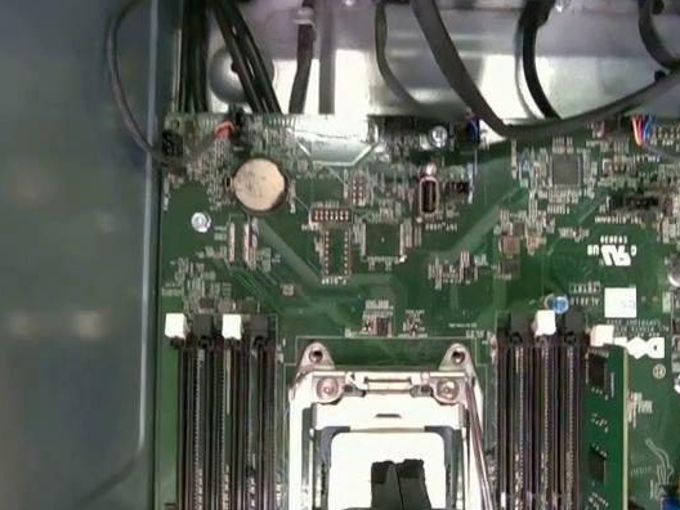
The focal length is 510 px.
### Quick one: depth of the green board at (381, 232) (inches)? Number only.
8.1

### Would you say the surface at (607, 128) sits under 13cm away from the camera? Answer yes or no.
No.

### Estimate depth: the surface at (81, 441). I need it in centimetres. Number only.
15.5

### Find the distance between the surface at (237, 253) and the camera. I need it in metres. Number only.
0.207

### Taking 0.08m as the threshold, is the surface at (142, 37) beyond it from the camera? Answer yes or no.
Yes.

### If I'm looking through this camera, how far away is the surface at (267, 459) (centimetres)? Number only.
19.9

